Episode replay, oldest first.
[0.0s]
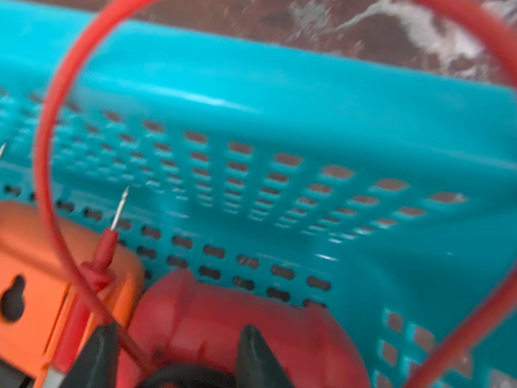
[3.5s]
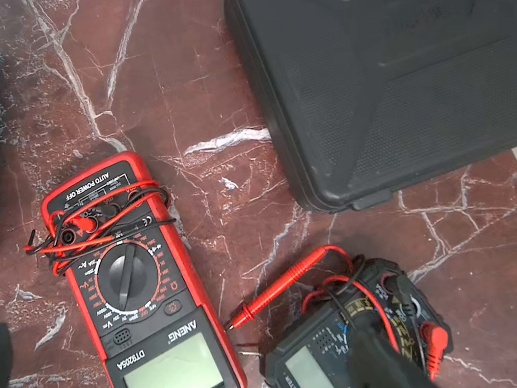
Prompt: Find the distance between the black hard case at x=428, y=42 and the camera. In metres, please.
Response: 0.265

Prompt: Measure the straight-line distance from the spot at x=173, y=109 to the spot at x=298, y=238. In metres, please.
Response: 0.146

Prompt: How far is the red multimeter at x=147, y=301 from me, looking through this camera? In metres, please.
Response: 0.251

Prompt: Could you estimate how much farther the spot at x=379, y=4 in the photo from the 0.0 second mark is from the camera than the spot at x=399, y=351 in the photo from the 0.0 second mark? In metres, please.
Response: 0.024

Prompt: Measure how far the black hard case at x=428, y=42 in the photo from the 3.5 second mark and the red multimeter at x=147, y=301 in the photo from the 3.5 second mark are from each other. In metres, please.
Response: 0.259

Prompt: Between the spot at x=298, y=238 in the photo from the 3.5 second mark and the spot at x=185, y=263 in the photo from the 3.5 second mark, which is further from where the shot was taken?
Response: spot at x=298, y=238 in the photo from the 3.5 second mark

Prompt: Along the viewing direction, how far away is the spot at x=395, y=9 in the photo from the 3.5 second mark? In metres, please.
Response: 0.264

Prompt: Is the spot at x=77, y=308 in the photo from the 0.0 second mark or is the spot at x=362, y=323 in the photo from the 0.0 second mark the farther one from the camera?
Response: spot at x=362, y=323 in the photo from the 0.0 second mark

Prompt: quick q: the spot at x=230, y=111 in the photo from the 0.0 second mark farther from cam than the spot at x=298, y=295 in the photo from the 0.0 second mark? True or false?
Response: false

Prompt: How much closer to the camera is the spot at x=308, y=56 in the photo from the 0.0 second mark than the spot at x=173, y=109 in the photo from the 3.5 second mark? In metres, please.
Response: 0.234

